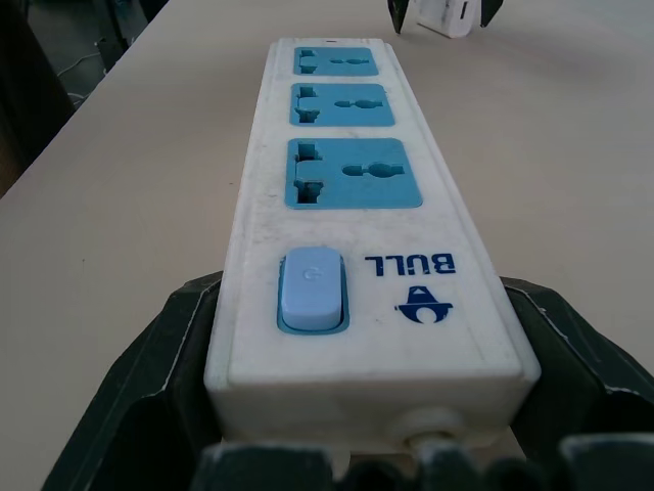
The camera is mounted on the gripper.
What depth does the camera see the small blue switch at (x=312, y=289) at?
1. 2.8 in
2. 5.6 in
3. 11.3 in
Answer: 1
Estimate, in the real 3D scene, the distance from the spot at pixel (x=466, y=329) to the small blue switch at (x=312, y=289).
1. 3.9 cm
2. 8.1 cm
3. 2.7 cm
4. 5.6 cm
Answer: 3
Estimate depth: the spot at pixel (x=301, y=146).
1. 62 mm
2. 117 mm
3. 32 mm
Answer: 2
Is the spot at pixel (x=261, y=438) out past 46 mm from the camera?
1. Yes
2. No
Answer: 1
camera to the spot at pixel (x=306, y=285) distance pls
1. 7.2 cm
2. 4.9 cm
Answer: 1
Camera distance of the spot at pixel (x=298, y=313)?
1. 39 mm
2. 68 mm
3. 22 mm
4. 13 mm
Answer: 2
